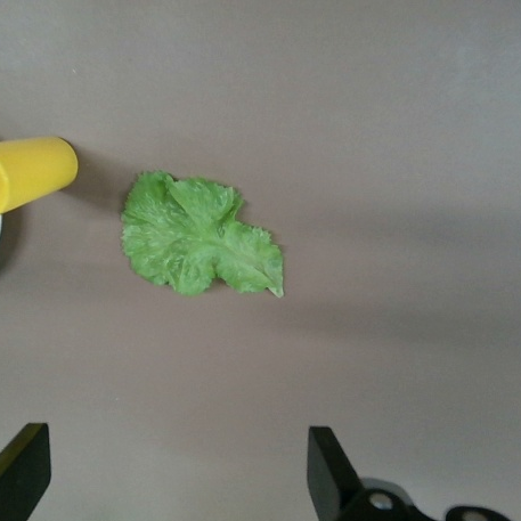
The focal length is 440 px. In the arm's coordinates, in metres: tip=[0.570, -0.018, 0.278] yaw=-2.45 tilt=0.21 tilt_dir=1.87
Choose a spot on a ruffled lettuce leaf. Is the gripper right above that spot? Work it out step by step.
Ruffled lettuce leaf: at (198, 236)
Spot straight below the gripper: (219, 253)
Offset right in the image ~ -0.018 m
Offset up in the image ~ 0.015 m
Image right, in the arm's axes = (cos(yaw), sin(yaw)) = (cos(-2.45), sin(-2.45)) = (-0.770, -0.638)
Image up, in the arm's axes = (-sin(yaw), cos(yaw)) = (0.638, -0.770)
Move = offset right * image right + offset up * image up = -0.018 * (-0.770, -0.638) + 0.015 * (0.638, -0.770) = (0.023, 0.000) m
Goal = tip + move = (0.570, -0.018) + (0.023, 0.000) = (0.593, -0.018) m
Distance to move = sqrt(0.023**2 + 0.000**2) = 0.023 m
Lined up (within 0.02 m)? 0.023 >= 0.02, so no
